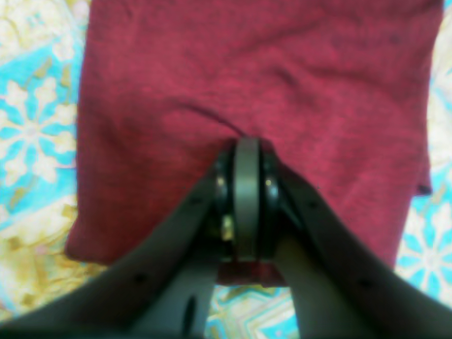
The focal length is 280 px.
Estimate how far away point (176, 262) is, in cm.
6.2
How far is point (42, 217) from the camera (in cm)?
16.6
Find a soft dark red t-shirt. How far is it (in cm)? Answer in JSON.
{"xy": [294, 67], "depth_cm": 16.7}
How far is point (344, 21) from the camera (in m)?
0.170
